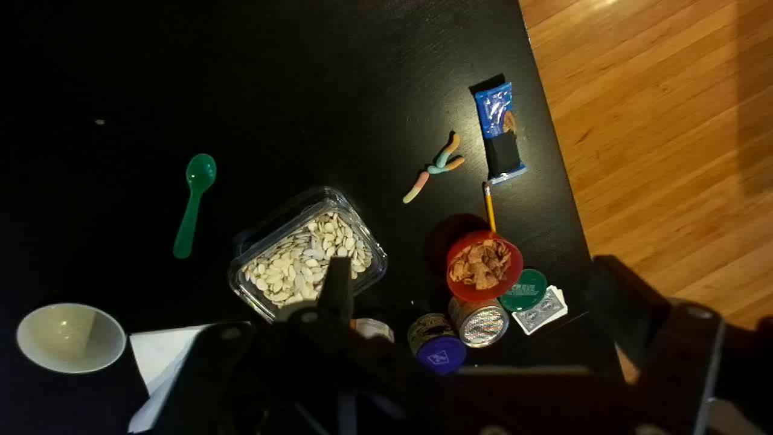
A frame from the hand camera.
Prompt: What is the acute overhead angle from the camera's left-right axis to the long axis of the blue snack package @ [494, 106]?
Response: 74 deg.

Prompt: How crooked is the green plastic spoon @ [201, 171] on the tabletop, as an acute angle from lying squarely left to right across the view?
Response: 64 deg.

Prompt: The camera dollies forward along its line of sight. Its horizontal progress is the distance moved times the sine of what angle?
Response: 31 deg.

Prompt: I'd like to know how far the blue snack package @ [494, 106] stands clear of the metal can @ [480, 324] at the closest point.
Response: 189 mm.

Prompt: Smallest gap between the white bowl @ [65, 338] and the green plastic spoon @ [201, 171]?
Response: 104 mm.

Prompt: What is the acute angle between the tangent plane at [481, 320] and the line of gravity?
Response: 87 deg.

